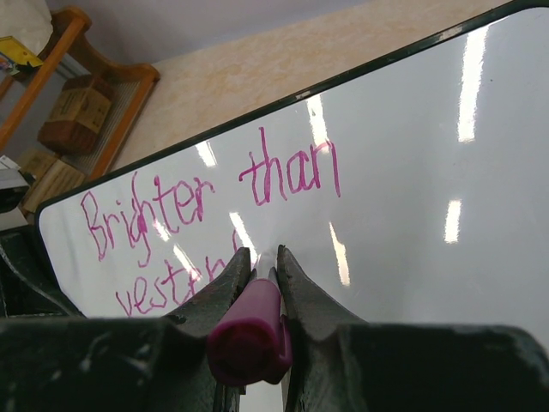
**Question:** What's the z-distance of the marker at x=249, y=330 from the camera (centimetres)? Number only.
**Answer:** 6.5

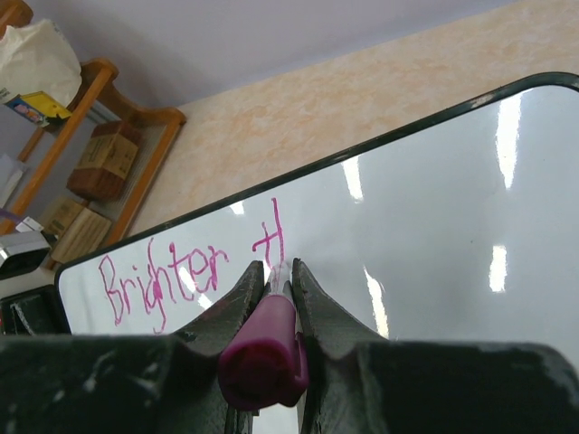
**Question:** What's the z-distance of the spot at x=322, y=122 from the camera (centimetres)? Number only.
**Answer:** 51.0

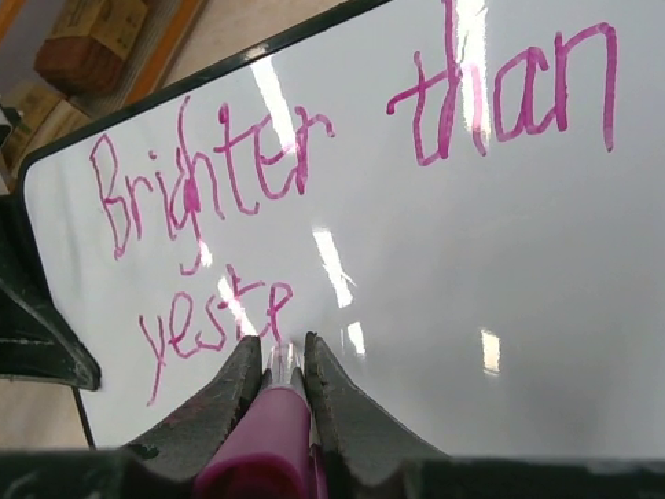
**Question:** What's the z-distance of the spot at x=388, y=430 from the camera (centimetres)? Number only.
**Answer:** 8.5

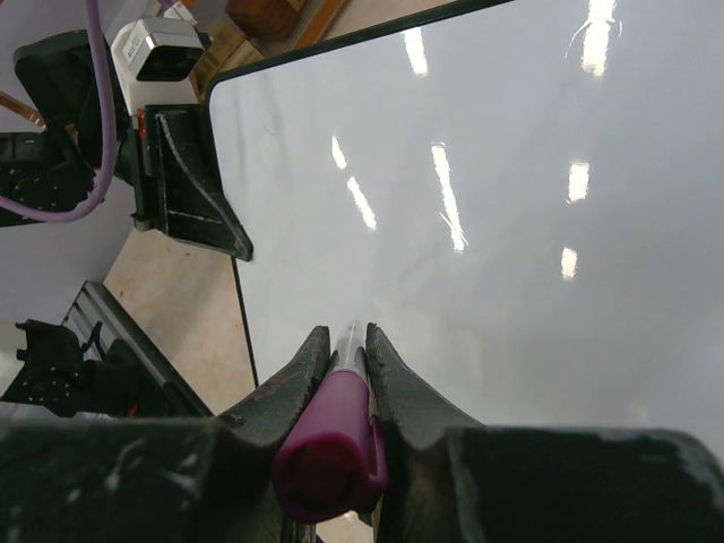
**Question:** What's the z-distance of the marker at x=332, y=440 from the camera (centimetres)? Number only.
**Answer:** 6.2

